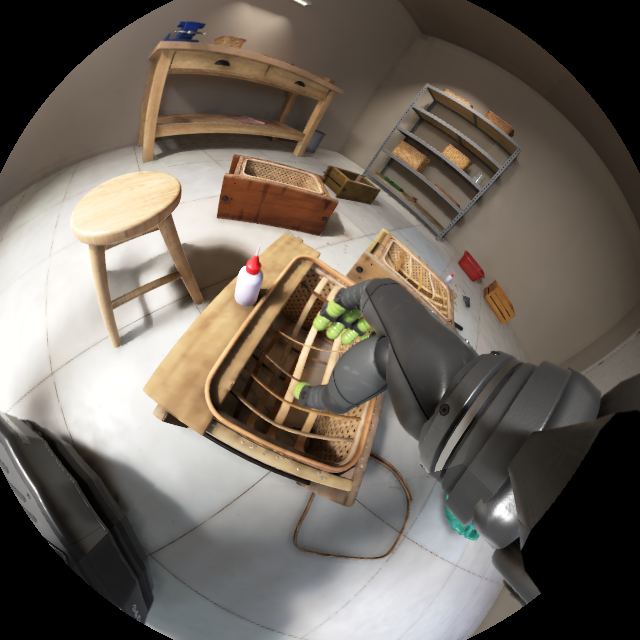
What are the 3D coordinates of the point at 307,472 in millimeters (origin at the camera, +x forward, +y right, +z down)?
(239, -17, 209)

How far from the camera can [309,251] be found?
0.462 m

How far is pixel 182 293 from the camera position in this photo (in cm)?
51.4

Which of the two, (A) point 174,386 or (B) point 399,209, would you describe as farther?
(B) point 399,209

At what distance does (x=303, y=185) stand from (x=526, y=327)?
3038 mm

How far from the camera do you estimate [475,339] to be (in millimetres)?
1181

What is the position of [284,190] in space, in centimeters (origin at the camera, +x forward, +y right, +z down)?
(69.2, -13.4, -49.0)

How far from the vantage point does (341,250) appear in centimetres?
95.1

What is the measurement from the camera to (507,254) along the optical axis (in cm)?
173.8

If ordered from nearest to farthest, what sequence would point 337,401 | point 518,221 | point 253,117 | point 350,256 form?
point 337,401 → point 350,256 → point 253,117 → point 518,221

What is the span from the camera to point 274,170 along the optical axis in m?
0.814

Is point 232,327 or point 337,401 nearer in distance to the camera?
point 337,401

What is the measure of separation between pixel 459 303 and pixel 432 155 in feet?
6.489

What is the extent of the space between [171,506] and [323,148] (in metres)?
3.486

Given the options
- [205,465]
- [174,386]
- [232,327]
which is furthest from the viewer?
[205,465]

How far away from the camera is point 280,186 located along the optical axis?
674 mm

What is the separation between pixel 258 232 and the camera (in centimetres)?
77.7

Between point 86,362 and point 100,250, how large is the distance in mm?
308

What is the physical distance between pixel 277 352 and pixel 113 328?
436 mm

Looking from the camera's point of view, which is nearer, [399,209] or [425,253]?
[425,253]

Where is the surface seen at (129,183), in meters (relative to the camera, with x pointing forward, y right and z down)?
(0.256, -0.415, -0.297)

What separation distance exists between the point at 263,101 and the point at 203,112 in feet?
1.991

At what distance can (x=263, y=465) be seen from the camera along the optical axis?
0.330 meters
